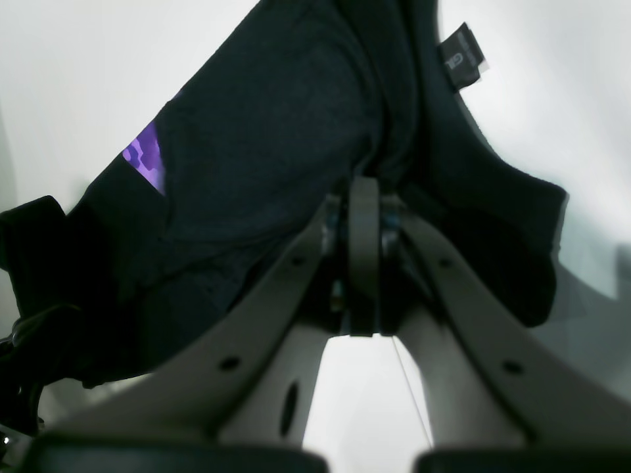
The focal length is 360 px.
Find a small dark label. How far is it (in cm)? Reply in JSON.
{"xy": [463, 55], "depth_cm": 17.4}
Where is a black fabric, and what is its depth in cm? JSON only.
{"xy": [263, 151], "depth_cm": 22.8}
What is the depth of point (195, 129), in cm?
25.7
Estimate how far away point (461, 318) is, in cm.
6.8
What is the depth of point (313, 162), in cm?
21.1
